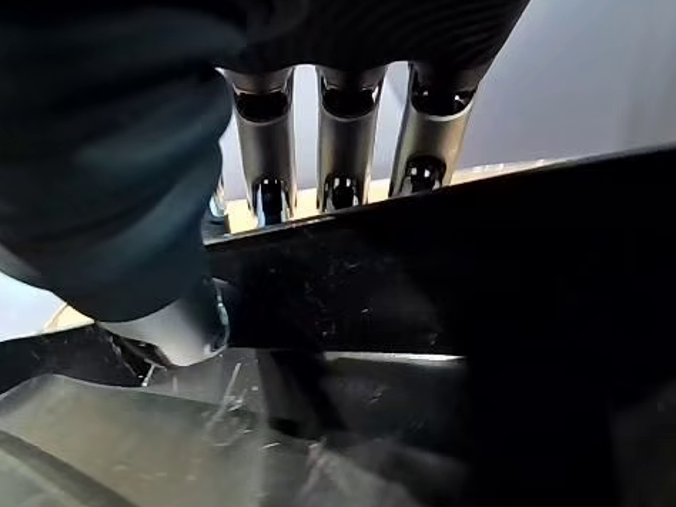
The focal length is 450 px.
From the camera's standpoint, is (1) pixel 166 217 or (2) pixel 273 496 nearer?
(1) pixel 166 217

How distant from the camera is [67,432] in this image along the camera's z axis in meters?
0.122

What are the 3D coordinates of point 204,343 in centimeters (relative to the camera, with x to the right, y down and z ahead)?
(-2.8, 1.9, 9.4)

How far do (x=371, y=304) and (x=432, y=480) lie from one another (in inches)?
1.43

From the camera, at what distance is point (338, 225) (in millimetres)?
90

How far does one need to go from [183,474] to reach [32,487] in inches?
1.77

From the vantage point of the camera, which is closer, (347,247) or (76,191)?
(76,191)

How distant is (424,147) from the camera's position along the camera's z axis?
0.410 ft

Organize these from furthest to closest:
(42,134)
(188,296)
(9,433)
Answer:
1. (9,433)
2. (188,296)
3. (42,134)

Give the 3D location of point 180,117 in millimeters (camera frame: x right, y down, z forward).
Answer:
(-22, -19, 63)

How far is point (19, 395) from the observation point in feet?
0.504

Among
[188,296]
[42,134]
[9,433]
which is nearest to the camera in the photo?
[42,134]

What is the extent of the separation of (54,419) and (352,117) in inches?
4.94

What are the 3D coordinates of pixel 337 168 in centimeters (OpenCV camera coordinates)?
(0.0, -2.5, 13.7)

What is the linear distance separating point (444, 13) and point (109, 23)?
1.97 inches

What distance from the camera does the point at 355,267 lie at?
0.094 meters

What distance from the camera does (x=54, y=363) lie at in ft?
0.509

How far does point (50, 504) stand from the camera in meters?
0.096

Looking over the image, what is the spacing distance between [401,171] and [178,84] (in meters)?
0.081

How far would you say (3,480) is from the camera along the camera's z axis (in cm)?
11.0

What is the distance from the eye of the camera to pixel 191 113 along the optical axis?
0.208ft

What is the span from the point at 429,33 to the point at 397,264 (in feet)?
0.134

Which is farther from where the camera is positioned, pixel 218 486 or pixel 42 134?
pixel 218 486
